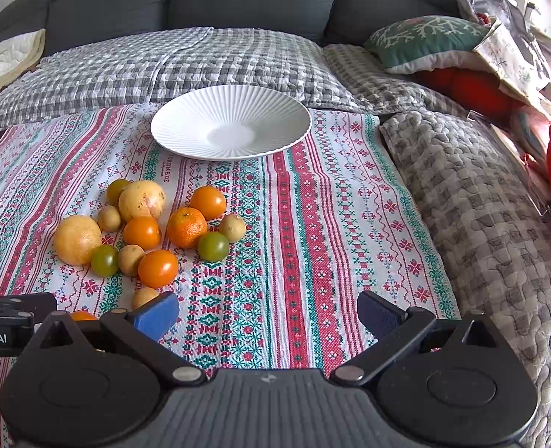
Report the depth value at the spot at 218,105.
In camera coordinates, the spot at 218,105 has a depth of 39.8 cm.
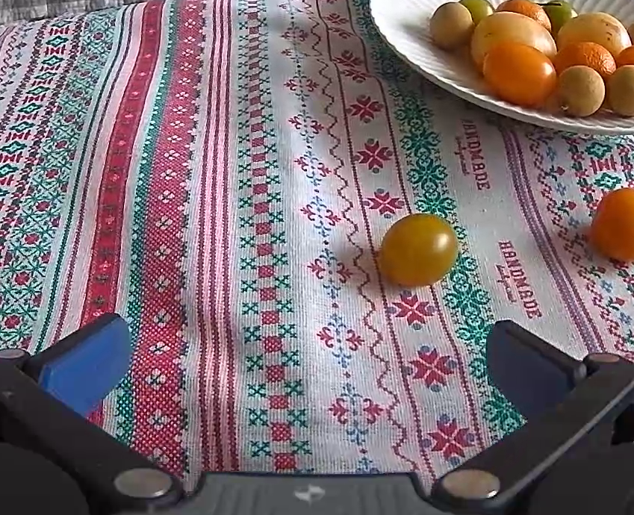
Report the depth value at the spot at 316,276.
In camera coordinates, the spot at 316,276 has a depth of 21.7 cm.
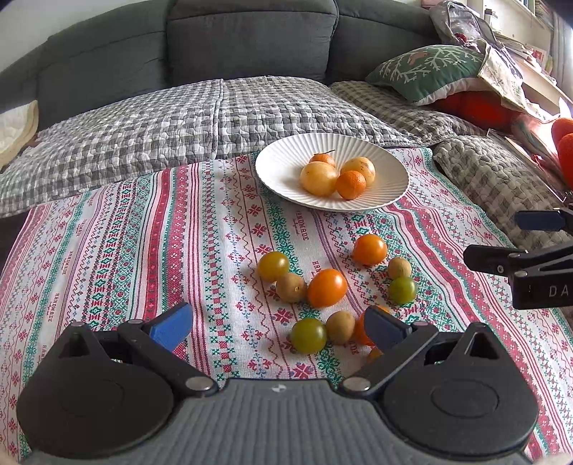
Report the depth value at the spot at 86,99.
In camera coordinates, the spot at 86,99 has a depth of 66.6 cm.
